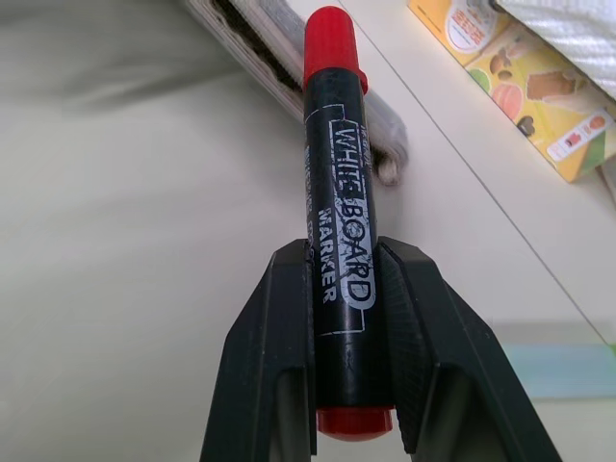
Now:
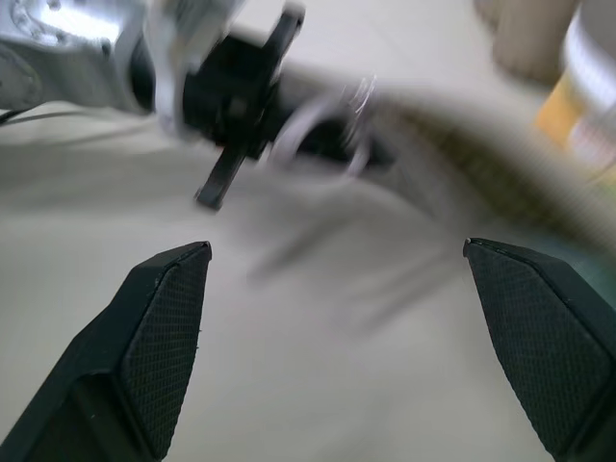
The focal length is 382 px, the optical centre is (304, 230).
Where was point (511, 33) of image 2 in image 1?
out of view
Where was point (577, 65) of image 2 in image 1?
out of view
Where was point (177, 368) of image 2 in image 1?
on the gripper
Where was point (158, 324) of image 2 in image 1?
on the gripper
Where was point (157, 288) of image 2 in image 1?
on the gripper
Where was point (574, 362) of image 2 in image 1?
on the gripper
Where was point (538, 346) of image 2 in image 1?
on the gripper
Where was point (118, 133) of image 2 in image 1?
out of view
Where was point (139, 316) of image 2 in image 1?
on the gripper
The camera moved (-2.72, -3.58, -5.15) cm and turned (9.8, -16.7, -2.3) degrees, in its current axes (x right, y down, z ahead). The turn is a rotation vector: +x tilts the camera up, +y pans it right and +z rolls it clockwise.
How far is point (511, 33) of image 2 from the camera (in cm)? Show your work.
Same point in image 1: out of view, so can't triangulate
Depth ~ 42.0 cm
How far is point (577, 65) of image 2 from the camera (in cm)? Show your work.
Same point in image 1: out of view, so can't triangulate
Depth ~ 31.6 cm
